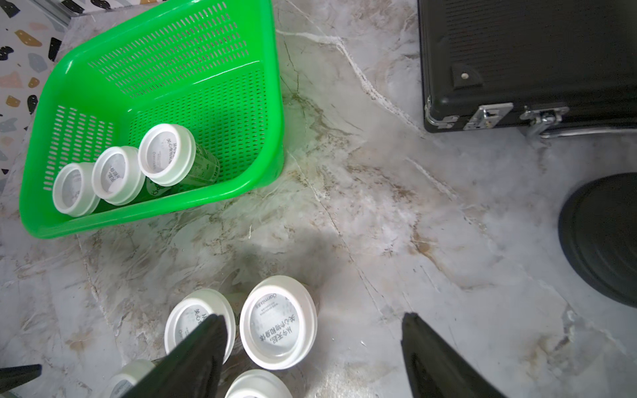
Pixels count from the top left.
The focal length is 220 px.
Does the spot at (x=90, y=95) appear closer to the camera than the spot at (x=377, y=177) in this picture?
No
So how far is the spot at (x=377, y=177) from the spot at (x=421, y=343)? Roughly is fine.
That's roughly 21 centimetres.
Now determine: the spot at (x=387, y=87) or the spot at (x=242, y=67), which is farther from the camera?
The spot at (x=242, y=67) is further.
